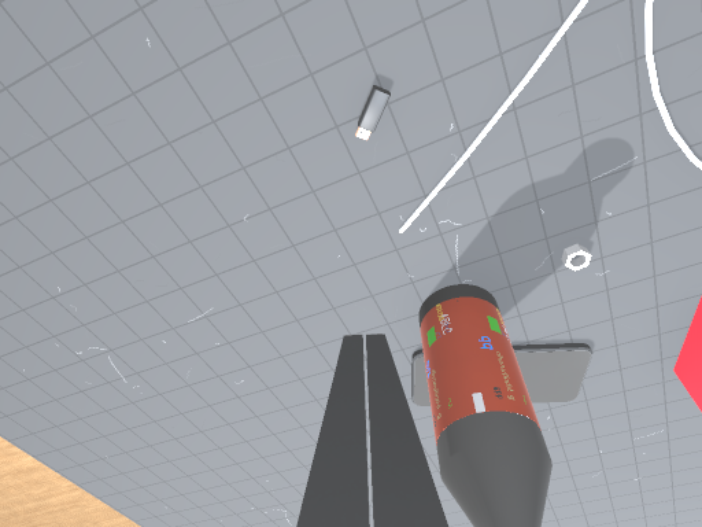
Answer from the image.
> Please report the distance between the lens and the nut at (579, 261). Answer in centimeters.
Approximately 33.7 centimeters.
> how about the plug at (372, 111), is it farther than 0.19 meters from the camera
Yes
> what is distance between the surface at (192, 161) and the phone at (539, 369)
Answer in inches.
Straight line: 12.8 inches.
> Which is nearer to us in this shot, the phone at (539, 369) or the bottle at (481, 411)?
Pretty sure it's the bottle.
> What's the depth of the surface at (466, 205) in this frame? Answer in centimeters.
I'd estimate 31.5 centimeters.
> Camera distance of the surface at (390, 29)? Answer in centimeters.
The depth is 25.1 centimeters.
